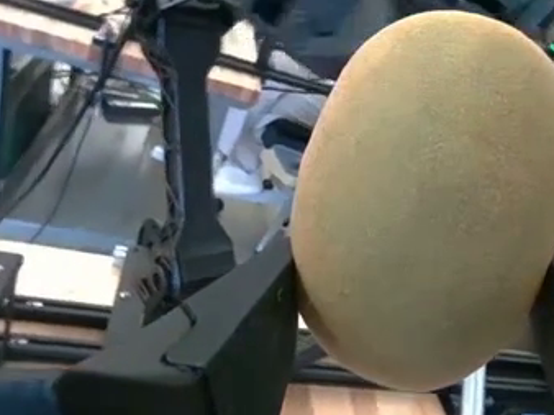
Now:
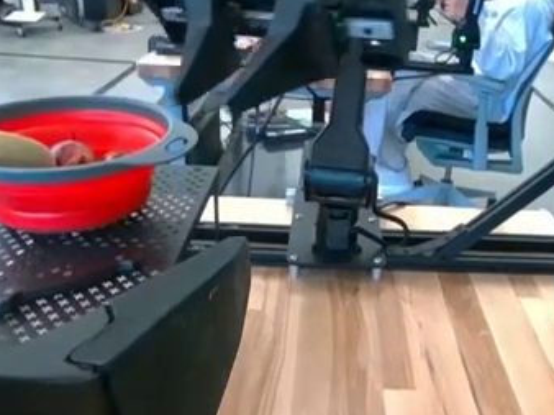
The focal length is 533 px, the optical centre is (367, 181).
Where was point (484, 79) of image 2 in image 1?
hidden
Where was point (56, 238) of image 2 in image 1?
out of view
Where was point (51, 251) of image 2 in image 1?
out of view
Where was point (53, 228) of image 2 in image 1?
out of view
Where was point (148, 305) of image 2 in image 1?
on the gripper
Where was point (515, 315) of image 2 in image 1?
out of view
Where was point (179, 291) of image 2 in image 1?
on the gripper
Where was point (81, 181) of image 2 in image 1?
out of view
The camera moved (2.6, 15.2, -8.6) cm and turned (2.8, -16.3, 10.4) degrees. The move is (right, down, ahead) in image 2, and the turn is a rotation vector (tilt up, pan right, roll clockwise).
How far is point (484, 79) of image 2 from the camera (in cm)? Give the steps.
Match in image 1: hidden, so can't triangulate
Depth: about 182.3 cm
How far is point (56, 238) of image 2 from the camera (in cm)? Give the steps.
Match in image 1: out of view, so can't triangulate
Depth: about 46.6 cm
